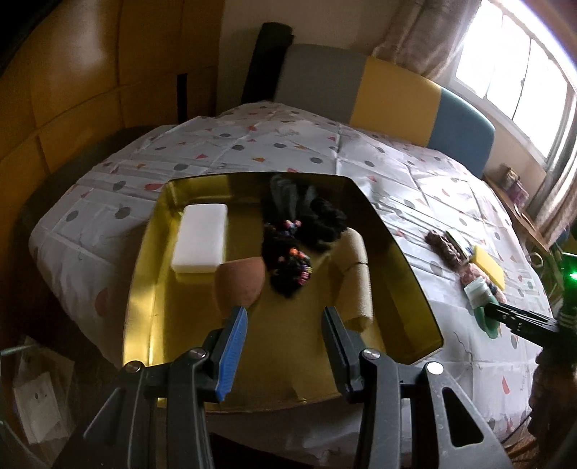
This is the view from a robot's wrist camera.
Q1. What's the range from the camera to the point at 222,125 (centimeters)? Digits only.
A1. 55.8

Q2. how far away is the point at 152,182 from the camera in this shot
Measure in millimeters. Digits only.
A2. 347

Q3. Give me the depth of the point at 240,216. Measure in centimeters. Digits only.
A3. 30.6

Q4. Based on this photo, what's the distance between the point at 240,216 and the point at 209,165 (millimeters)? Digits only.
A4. 173

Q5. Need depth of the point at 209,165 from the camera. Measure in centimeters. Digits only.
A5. 39.6

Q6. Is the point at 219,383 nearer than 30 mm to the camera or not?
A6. nope

